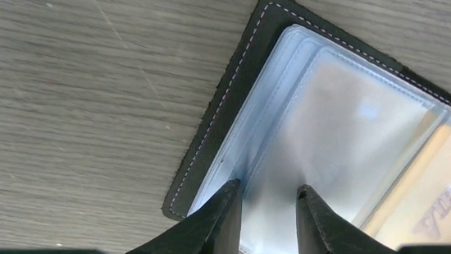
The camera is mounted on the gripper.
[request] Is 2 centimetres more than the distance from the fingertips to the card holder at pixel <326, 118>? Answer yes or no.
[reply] No.
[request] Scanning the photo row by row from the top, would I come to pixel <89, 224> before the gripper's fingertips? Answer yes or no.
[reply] No.
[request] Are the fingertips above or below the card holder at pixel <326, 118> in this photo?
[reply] Below.
